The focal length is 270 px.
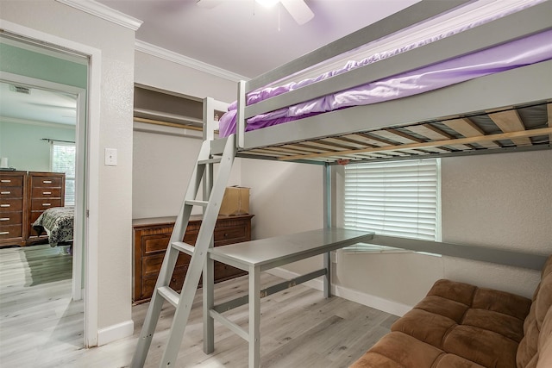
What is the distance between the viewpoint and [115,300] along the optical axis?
204cm

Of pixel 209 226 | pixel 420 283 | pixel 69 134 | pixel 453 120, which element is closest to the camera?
pixel 453 120

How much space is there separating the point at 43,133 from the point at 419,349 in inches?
301

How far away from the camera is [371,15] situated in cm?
213

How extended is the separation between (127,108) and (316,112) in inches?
63.5

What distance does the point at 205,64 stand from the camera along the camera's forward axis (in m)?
3.08

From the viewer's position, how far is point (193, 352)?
186 centimetres

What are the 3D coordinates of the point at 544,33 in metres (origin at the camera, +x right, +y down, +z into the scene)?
(0.73, -0.41, 0.73)

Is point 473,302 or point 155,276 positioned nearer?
point 473,302

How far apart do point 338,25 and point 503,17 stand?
1.75m

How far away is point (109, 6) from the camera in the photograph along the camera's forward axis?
202cm

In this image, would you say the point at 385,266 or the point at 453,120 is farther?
the point at 385,266

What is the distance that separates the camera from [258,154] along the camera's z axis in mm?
2029

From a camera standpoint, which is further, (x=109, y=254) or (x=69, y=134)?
(x=69, y=134)

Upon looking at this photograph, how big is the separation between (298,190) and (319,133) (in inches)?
76.6

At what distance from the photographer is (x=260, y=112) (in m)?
1.47

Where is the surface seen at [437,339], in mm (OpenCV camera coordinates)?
(786, 758, 1302)

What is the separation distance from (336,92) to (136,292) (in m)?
2.55

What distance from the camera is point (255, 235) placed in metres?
3.70

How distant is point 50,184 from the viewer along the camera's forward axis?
18.0 feet

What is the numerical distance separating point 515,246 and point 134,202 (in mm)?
3374

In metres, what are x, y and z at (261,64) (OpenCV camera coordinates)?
(-0.16, -1.36, 3.05)

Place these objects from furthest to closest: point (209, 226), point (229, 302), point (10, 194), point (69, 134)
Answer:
1. point (69, 134)
2. point (10, 194)
3. point (229, 302)
4. point (209, 226)
